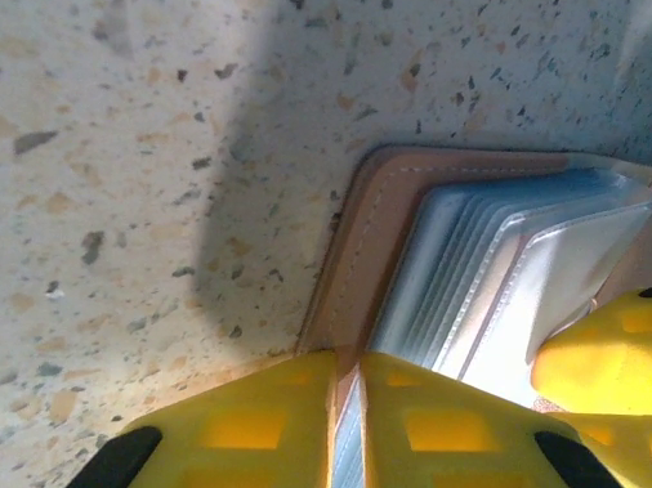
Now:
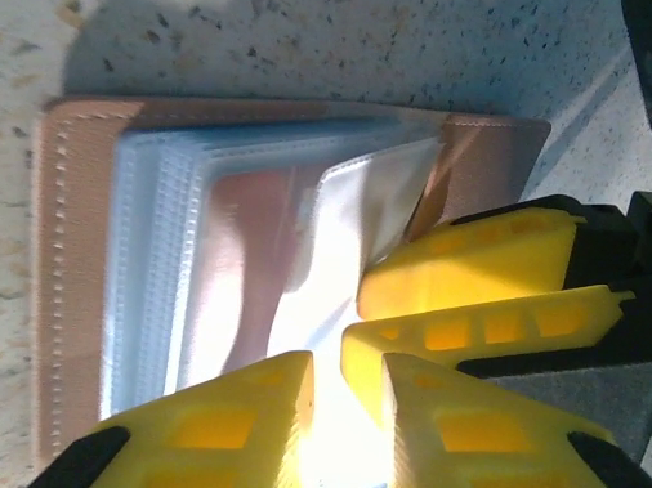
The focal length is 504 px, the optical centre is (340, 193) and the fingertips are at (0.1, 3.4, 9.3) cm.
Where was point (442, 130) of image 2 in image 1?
[650, 187]
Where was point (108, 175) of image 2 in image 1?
[405, 227]
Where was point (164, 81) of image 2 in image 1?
[452, 141]
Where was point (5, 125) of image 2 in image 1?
[327, 189]
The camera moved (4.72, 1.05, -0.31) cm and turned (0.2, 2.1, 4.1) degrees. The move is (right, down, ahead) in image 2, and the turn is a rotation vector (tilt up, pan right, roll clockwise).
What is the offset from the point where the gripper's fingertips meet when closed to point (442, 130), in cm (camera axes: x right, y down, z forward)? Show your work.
Match in image 1: (650, 187)
Lens distortion: small
With the camera's turn undone = (650, 187) rotated by (-0.2, -2.1, -4.1) degrees = (624, 168)
Disparity in x = 624 - 442 = 182 px
Pixels from centre = 624 - 340 = 284 px
Depth = (focal length * move right - pixels from centre * move ahead) / disparity = (504 * 4.72 - 284 * (-0.31)) / 182 = (2378.88 - (-88.04)) / 182 = 2466.92 / 182 = 13.6 cm
Right of the camera = (x - centre x) * depth / focal length = (442 - 340) * 13.6 / 504 = 2.8 cm
Down from the camera = (y - centre y) * depth / focal length = (130 - 193) * 13.6 / 504 = -1.7 cm
Offset = (right, down, depth) - fingertips = (2.8, -1.7, 13.6) - (0.1, 3.4, 9.3) = (2.7, -5.1, 4.3) cm
If I closed now, would that point be between the fingertips? no
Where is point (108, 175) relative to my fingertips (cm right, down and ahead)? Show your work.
Match in image 1: (405, 227)
Lens distortion: small
With the camera's turn undone = (405, 227) rotated by (-0.2, -2.1, -4.1) degrees = (389, 225)
Disparity in x = 389 - 108 = 281 px
Pixels from centre = 389 - 340 = 49 px
Depth = (focal length * move right - pixels from centre * move ahead) / disparity = (504 * 4.72 - 49 * (-0.31)) / 281 = (2378.88 - (-15.19)) / 281 = 2394.07 / 281 = 8.5 cm
Right of the camera = (x - centre x) * depth / focal length = (108 - 340) * 8.5 / 504 = -3.9 cm
Down from the camera = (y - centre y) * depth / focal length = (175 - 193) * 8.5 / 504 = -0.3 cm
Offset = (right, down, depth) - fingertips = (-3.9, -0.3, 8.5) - (0.1, 3.4, 9.3) = (-4.0, -3.7, -0.8) cm
If I closed now, would that point be between the fingertips? no
